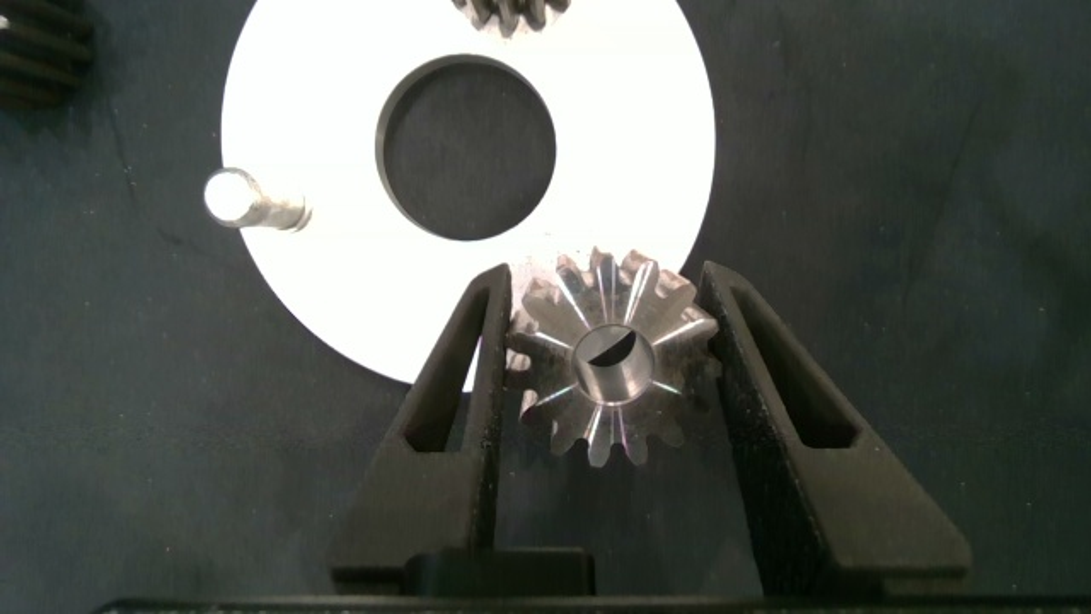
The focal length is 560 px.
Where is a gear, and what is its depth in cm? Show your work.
Pixel: (611, 391)
Edges: (562, 452), (653, 261)
Span in the image = √((653 − 562)² + (452 − 261)²) = 212 px
Real span ≈ 4.0 cm
Depth = focal length × real span ÷ span in the image = 560 × 4.0 ÷ 212 = 10.6 cm
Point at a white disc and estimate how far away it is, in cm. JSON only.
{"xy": [369, 275], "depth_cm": 15.9}
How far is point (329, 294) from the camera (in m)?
0.160
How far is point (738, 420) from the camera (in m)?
0.095
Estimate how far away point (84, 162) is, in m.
0.165
